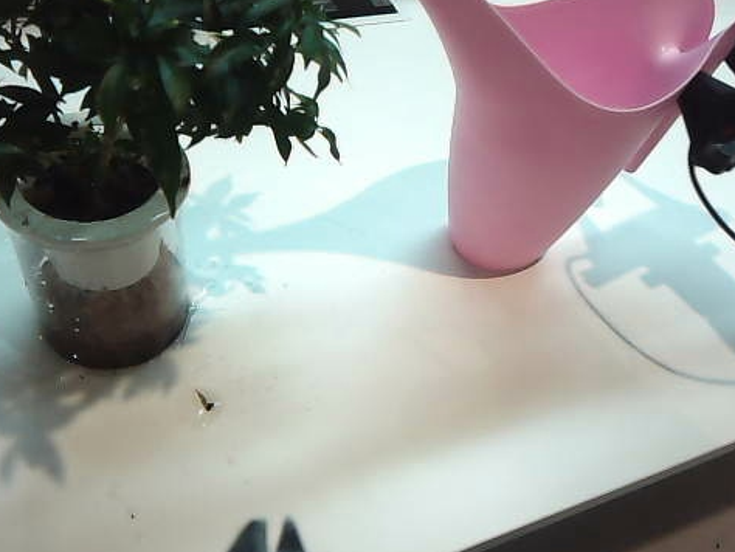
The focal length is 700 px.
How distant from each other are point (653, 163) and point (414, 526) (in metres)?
0.457

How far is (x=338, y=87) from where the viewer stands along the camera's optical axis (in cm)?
71.5

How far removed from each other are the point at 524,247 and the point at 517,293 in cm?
4.4

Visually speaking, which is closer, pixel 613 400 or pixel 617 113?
pixel 617 113

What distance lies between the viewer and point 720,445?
51.4cm

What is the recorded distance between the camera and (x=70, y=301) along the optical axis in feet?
1.419

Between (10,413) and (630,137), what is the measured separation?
42.9 centimetres

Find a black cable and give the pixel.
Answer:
(723, 225)

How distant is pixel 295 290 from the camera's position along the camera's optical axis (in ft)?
1.776

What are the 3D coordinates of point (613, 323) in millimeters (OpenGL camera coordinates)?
(196, -38, -572)

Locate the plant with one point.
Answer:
(95, 31)

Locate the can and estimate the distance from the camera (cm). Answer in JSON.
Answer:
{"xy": [560, 127], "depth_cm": 42.7}

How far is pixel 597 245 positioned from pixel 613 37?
0.632 ft

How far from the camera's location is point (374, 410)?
0.487 metres

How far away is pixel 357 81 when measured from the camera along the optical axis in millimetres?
725

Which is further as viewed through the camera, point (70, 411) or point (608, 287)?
point (608, 287)

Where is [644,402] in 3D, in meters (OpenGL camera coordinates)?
(0.203, -0.093, -0.528)

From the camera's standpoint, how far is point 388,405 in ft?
1.613

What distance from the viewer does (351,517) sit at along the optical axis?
43.8cm

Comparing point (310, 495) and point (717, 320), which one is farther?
point (717, 320)
